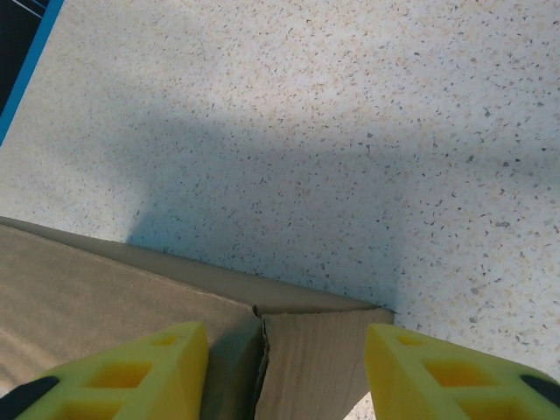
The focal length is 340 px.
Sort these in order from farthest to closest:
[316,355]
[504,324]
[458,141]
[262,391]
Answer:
[458,141]
[504,324]
[316,355]
[262,391]

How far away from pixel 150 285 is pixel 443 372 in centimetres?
9.4

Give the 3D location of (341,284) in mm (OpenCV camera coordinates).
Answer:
(44, 52, 249)

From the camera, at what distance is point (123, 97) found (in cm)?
42.9

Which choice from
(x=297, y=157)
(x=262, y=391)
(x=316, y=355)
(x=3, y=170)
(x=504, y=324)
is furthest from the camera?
(x=3, y=170)

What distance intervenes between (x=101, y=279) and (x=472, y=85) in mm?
252

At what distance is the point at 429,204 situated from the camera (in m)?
0.231

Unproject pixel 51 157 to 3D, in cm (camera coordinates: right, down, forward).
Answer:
(-33.0, -8.0, 48.7)

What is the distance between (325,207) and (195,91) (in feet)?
0.669

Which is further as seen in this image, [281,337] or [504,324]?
[504,324]

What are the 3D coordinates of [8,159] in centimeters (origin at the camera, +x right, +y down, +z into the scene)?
(-44.5, -8.8, 55.3)

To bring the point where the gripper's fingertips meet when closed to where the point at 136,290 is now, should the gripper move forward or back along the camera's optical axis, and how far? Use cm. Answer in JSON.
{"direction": "forward", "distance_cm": 2.9}

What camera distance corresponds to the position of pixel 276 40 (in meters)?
0.325

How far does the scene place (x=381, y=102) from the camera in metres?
0.261

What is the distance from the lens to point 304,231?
0.890ft

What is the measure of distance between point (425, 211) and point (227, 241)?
166 mm

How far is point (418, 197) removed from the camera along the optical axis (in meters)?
0.235

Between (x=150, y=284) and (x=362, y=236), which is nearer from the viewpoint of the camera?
(x=150, y=284)

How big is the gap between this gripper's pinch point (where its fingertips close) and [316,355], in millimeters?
23

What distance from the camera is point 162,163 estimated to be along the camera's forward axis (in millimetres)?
369

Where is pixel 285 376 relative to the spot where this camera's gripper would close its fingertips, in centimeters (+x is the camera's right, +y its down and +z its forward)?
(0.0, 1.1, 0.3)

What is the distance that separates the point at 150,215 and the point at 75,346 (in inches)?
9.68

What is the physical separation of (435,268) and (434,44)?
16.4cm

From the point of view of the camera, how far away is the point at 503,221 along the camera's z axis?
8.18 inches

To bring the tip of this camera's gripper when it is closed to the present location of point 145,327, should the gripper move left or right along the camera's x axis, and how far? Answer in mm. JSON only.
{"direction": "left", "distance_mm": 46}

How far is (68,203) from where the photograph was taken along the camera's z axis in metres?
0.442

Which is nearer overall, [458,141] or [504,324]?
[504,324]
